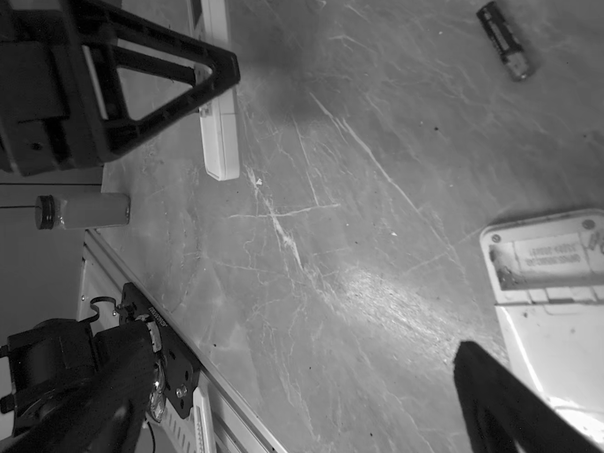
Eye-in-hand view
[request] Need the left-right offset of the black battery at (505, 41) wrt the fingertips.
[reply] right by 109 mm
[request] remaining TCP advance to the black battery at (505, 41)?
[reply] 112 mm
